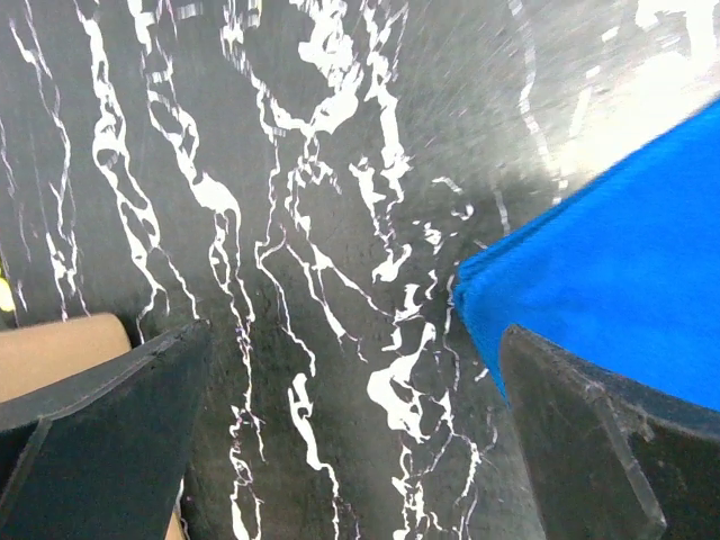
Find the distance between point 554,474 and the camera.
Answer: 11 cm
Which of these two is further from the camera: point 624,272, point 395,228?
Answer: point 395,228
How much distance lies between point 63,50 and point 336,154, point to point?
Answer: 19 cm
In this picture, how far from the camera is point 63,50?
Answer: 28 cm
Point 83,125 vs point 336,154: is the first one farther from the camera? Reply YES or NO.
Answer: YES
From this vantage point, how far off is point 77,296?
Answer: 30 cm
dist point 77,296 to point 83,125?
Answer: 10 cm
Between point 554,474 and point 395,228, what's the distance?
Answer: 14 cm
